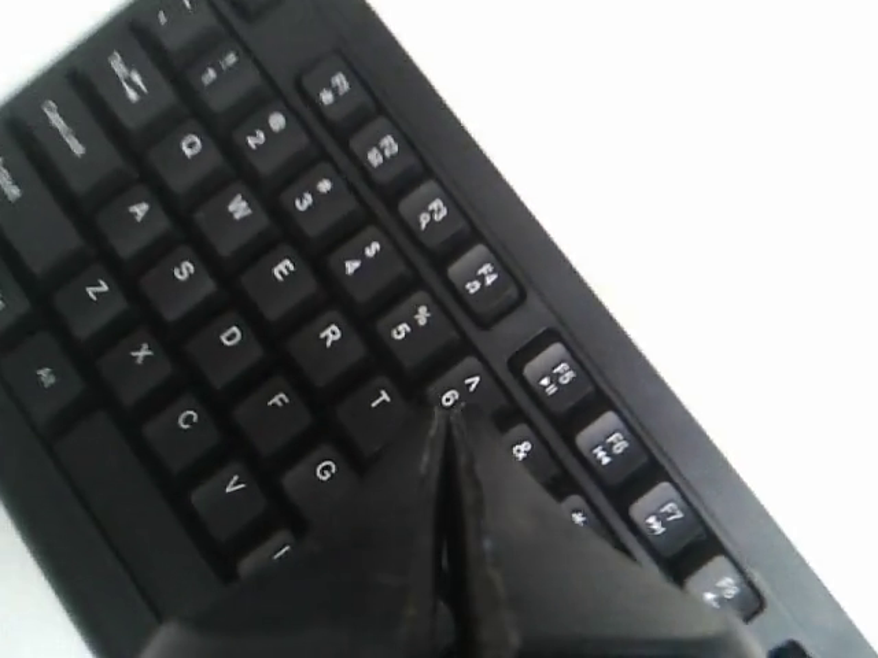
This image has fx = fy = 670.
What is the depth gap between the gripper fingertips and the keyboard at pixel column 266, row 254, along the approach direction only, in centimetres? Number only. 5.4
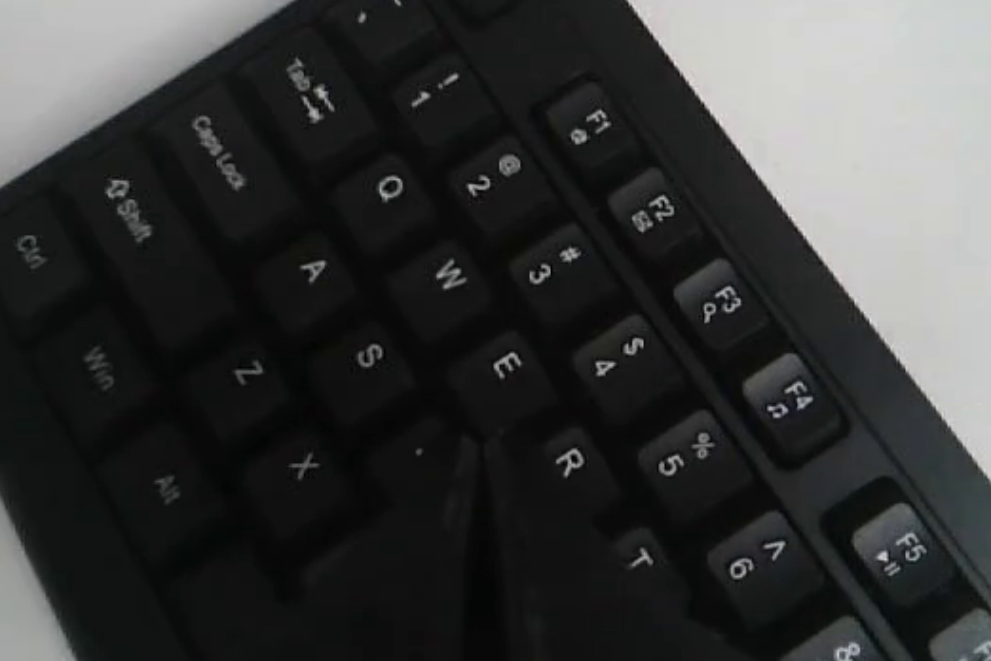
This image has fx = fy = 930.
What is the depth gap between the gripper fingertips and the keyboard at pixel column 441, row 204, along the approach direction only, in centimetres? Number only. 5.8
